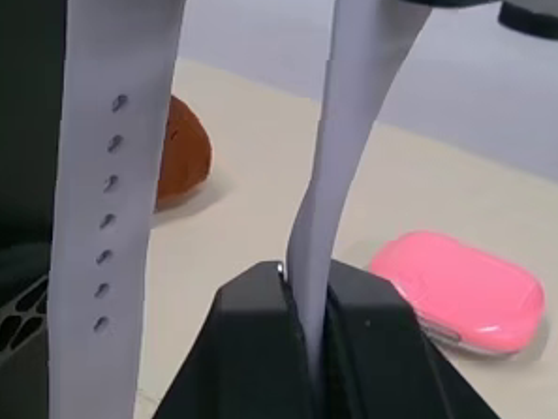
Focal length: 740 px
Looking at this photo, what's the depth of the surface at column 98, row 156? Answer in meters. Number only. 0.103
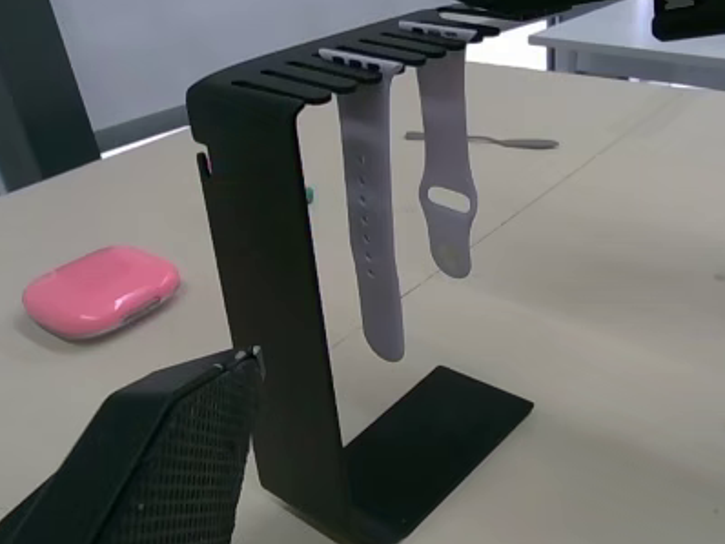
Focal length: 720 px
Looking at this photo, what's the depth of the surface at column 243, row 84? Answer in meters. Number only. 0.198
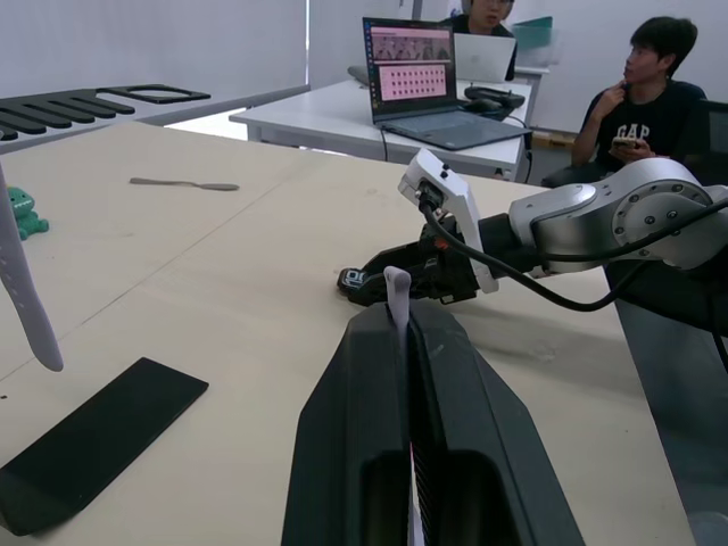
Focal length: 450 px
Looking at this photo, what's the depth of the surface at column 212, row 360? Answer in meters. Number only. 0.313
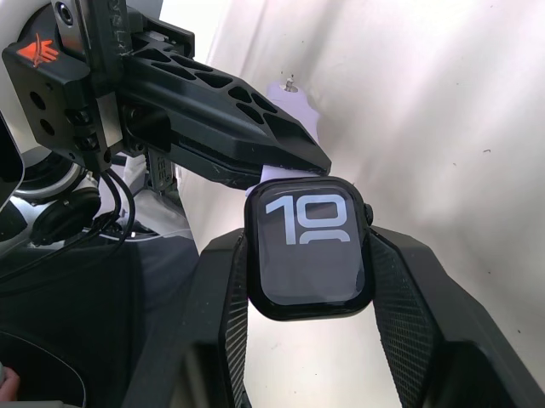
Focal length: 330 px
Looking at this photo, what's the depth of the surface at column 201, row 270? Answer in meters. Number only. 0.072
